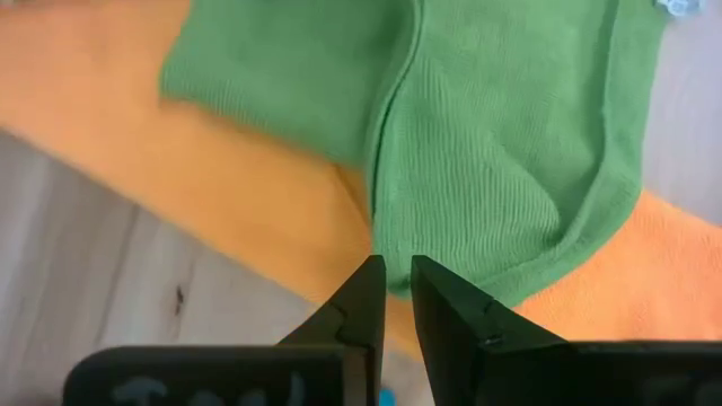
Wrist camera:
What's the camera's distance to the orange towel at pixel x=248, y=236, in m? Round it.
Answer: 0.14
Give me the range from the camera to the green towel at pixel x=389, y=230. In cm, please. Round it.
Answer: 13
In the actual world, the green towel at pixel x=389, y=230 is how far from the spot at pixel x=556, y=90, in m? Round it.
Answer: 0.10
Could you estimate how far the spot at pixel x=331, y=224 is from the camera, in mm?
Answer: 150
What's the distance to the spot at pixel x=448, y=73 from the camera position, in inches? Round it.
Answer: 6
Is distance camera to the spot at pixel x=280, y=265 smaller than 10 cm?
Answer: no
